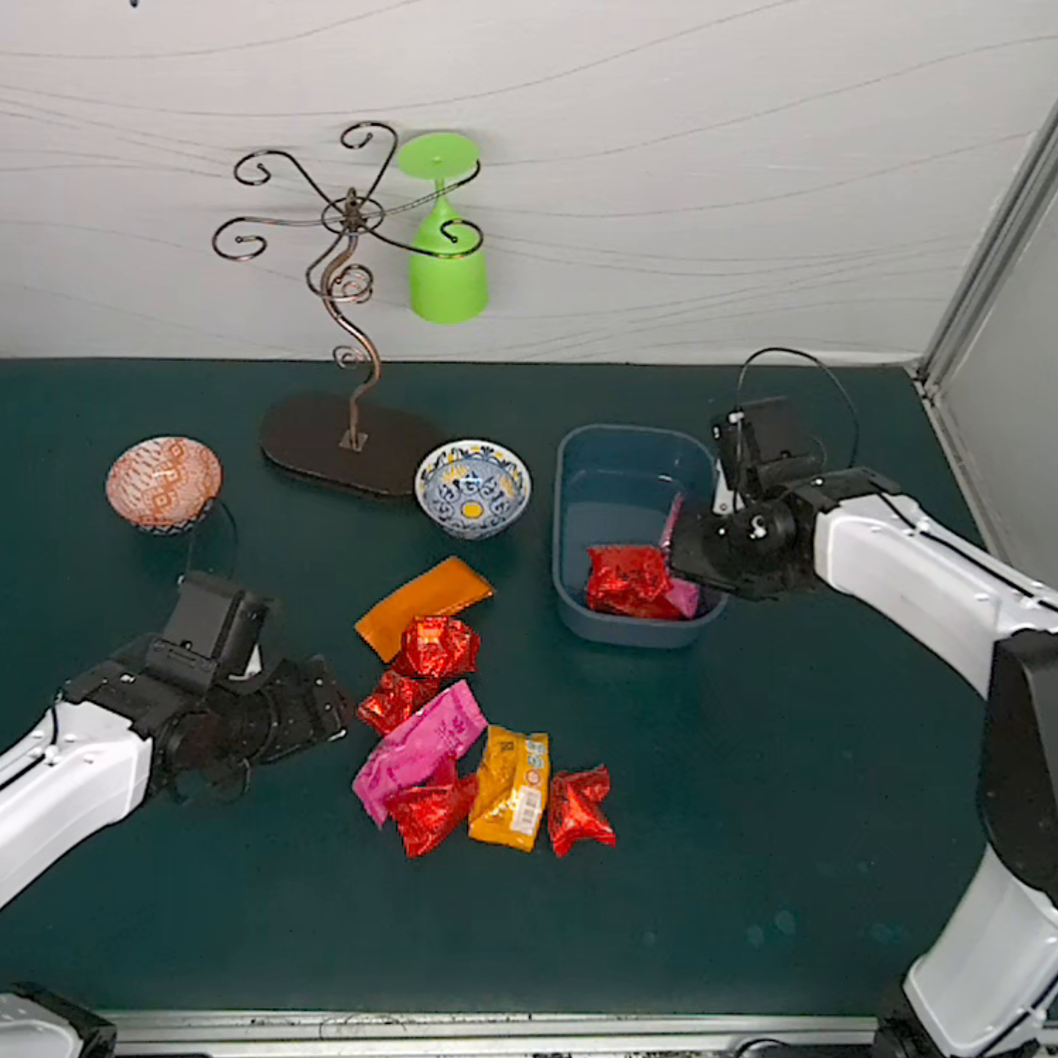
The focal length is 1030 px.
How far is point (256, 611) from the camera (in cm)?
71.4
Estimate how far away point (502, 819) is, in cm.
86.9
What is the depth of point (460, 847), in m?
0.87
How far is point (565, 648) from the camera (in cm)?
101.1
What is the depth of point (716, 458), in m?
0.80
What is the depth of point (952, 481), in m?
1.15
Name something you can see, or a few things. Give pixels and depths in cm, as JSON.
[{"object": "large pink tea bag", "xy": [444, 729], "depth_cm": 90.7}, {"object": "red tea bag", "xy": [433, 811], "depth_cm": 86.5}, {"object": "red orange tea bag", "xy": [436, 644], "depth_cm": 96.8}, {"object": "yellow tea bag", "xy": [511, 785], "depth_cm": 87.9}, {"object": "red tea bag", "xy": [395, 693], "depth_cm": 94.2}, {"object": "red tea bag", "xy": [582, 804], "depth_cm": 86.9}]
